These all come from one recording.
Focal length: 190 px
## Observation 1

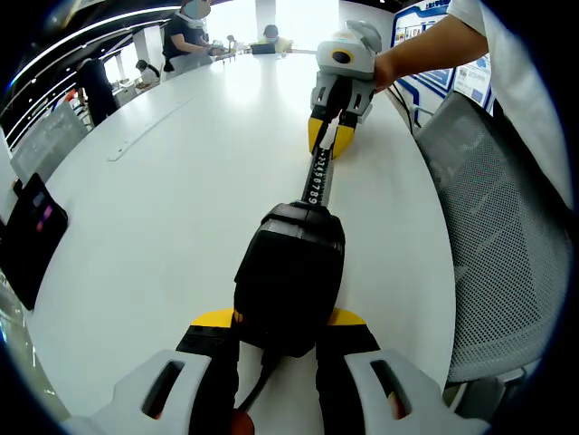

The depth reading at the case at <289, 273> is 7.0 cm.
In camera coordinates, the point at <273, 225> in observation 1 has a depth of 7.6 cm.
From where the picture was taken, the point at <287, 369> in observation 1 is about 11.0 cm away.
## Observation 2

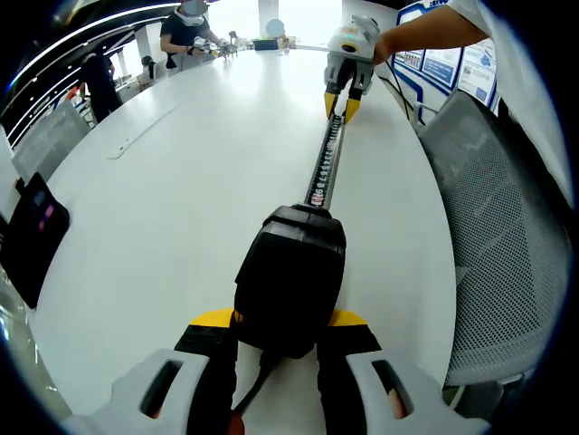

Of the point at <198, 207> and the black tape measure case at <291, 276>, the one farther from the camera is the point at <198, 207>.
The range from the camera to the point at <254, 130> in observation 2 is 28.0 cm.
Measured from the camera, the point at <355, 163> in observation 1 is 24.3 cm away.
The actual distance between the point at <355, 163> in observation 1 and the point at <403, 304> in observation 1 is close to 18.8 cm.
